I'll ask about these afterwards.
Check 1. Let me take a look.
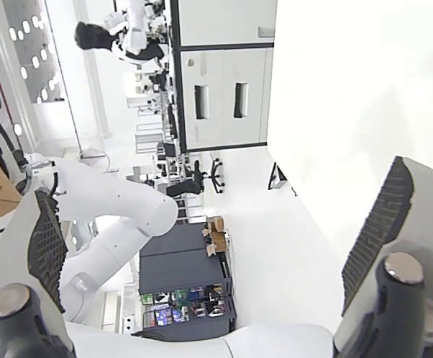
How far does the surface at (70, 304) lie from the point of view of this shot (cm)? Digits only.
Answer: 68.8
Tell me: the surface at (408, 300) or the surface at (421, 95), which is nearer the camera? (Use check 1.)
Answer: surface at (408, 300)
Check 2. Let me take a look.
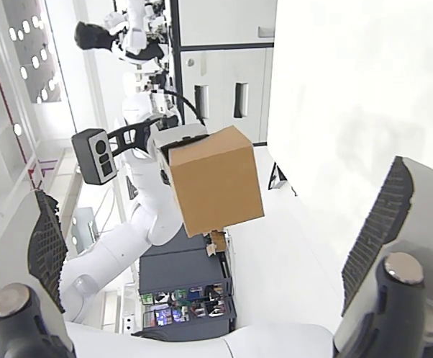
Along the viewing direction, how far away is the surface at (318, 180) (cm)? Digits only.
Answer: 64.0
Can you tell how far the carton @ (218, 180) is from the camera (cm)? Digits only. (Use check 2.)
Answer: 33.5
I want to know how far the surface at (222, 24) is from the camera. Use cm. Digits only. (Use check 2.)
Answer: 99.9
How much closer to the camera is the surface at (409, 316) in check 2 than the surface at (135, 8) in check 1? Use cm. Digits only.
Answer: 197.4
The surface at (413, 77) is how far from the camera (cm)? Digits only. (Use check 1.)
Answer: 36.8
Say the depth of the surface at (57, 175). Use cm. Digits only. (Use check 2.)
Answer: 707.8
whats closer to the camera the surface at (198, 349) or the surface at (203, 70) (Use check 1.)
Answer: surface at (198, 349)
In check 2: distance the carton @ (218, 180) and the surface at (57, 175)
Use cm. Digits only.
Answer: 747.3
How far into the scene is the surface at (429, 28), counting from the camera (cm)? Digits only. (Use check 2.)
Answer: 33.7
